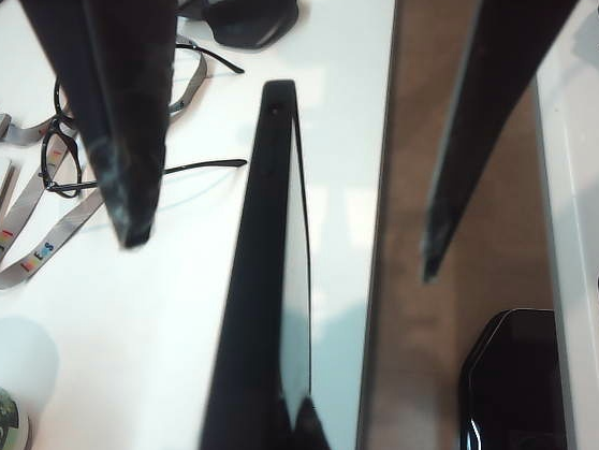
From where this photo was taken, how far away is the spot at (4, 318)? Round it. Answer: About 37 cm
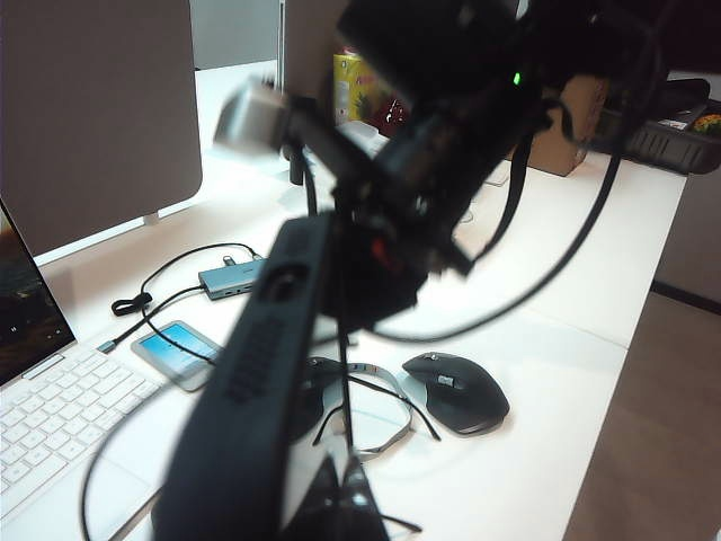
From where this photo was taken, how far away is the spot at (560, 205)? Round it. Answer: About 107 cm
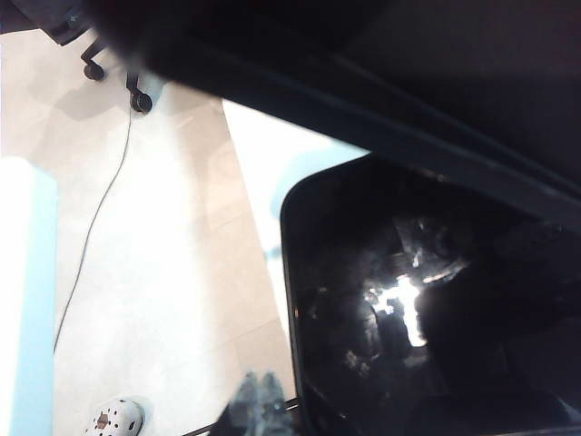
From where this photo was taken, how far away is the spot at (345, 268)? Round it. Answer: About 11 cm
